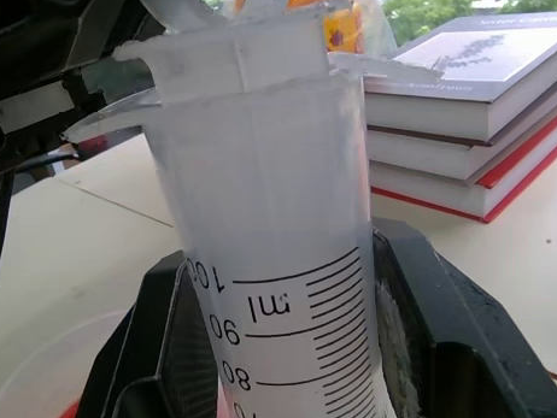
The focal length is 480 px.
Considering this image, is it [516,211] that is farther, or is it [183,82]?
[516,211]

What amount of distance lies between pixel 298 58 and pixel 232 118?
13mm

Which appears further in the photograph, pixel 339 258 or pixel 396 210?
pixel 396 210

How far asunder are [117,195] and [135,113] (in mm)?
550

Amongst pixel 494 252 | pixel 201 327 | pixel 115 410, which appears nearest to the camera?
pixel 115 410

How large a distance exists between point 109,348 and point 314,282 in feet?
0.108

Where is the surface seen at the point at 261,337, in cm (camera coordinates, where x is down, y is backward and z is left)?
(2.2, -7.8, 0.3)

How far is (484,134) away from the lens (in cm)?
35.9

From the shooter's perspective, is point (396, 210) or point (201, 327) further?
point (396, 210)

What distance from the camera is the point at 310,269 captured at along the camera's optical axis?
75mm

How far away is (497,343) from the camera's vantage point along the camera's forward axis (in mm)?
63

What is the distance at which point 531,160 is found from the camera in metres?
0.408

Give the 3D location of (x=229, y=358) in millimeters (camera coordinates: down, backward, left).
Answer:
(26, -82, 9)

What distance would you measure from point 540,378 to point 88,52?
8.6 centimetres

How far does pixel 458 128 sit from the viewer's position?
14.56 inches

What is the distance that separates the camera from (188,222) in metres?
0.077

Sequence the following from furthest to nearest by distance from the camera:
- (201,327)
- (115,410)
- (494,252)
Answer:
(494,252) > (201,327) > (115,410)

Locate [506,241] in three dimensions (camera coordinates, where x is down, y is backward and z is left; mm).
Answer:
(25, -377, -176)

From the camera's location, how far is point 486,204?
396 mm

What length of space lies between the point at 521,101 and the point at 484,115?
0.146 ft

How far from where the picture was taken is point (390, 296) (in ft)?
0.257

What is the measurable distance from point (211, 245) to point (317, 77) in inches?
1.19

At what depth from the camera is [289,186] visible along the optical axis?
0.071 m
